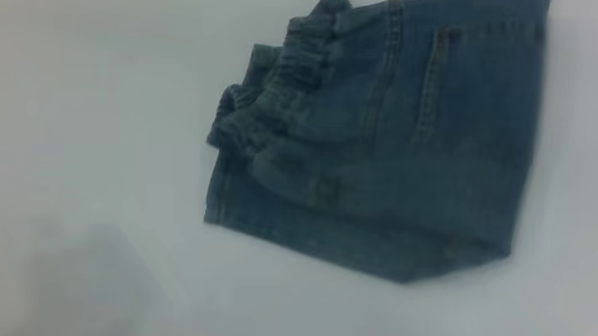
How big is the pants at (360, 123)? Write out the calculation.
Physical span: about 29.0 cm
Edge pixels: (217, 111), (535, 139)
Span in pixels = sqrt((535 - 217)^2 + (139 - 111)^2) = 319 px
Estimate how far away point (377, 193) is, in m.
0.61
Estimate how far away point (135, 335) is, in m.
0.67
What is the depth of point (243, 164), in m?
0.68
